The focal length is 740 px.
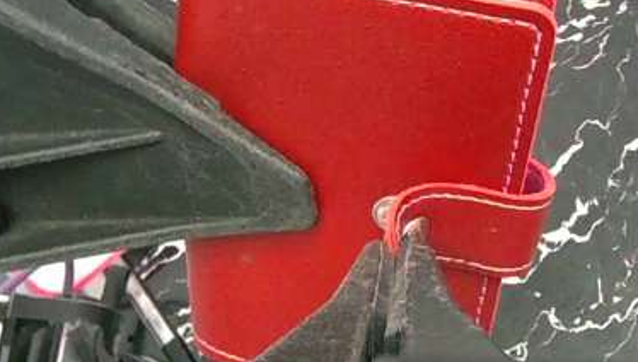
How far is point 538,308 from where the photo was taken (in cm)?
47.9

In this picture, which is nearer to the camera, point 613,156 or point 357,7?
point 357,7

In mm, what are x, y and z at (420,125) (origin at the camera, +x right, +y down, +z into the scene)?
(20, -11, 143)

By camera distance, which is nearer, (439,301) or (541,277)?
(439,301)

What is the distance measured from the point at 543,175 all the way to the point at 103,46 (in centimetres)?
9.2

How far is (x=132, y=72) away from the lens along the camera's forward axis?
0.152 metres

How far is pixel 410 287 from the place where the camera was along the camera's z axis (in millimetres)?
112

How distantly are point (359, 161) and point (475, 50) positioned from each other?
0.035 m

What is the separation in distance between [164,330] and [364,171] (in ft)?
1.503

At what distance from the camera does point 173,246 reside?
61.9cm

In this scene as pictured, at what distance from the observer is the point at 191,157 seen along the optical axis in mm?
160

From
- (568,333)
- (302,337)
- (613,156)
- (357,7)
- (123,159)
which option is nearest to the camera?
(302,337)

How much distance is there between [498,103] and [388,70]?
0.022m

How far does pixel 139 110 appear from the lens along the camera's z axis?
158 millimetres

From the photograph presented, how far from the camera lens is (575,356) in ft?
1.490

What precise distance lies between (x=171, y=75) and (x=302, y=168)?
0.032 metres

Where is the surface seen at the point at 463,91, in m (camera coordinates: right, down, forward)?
(0.027, -0.017, 0.137)

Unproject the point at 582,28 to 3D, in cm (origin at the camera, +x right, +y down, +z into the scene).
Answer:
(21.0, -12.2, 56.6)

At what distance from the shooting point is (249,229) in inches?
6.47

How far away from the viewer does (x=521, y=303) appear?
1.592 ft

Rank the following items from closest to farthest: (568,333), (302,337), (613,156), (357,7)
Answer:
1. (302,337)
2. (357,7)
3. (568,333)
4. (613,156)

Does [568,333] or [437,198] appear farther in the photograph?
[568,333]

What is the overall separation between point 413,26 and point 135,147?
0.214 ft
